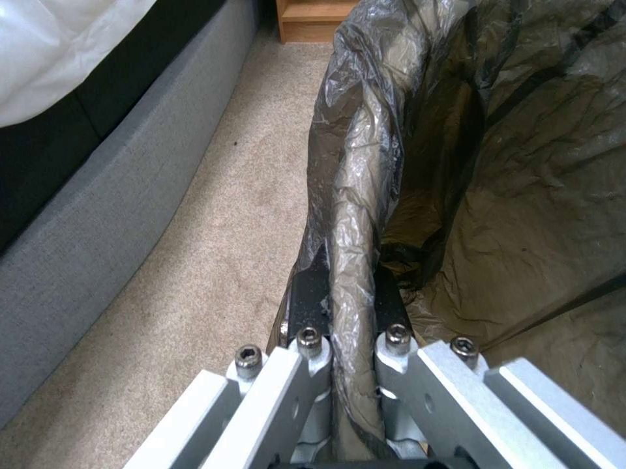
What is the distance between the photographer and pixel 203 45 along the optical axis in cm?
79.9

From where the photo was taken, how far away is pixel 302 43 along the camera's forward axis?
43.41 inches

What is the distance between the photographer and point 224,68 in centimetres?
92.5

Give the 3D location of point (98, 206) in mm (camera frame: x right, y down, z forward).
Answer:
(-381, -40, 566)

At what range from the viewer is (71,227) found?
21.02 inches

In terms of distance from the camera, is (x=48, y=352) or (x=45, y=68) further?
(x=48, y=352)

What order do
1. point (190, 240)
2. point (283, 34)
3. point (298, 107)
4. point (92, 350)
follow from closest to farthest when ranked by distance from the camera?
point (92, 350) → point (190, 240) → point (298, 107) → point (283, 34)

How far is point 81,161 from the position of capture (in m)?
0.546

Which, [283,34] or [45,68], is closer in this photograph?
[45,68]

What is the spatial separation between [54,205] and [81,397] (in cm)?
25.6

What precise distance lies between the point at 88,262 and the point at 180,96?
33.0 centimetres

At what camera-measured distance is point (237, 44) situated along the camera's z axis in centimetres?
101.2

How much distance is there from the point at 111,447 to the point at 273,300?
1.052 ft

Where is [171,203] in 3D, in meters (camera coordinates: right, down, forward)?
(-0.323, -0.056, 0.729)

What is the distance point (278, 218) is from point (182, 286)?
22.8 cm

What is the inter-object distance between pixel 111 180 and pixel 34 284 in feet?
0.562

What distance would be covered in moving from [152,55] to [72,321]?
41.5cm

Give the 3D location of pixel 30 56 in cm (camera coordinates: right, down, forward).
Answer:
(-36.3, -17.4, 40.9)

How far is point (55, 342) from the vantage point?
22.44 inches

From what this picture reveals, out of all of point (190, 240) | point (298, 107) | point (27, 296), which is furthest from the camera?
point (298, 107)

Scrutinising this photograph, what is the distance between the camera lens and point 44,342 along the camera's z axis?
0.556 meters

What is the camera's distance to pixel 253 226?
717mm

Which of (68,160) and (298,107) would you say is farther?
(298,107)
